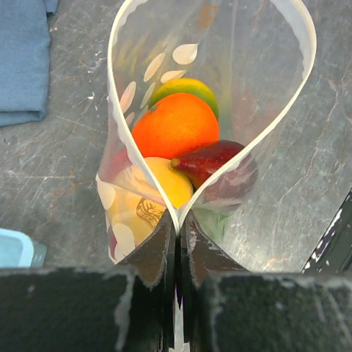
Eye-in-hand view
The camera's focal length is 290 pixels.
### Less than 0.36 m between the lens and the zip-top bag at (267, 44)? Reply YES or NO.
YES

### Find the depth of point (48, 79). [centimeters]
The camera is 39.7 cm from point (48, 79).

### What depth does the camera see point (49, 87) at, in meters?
0.402 m, roughly.

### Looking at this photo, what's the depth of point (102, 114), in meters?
About 0.398 m.

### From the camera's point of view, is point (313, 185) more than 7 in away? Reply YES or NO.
YES

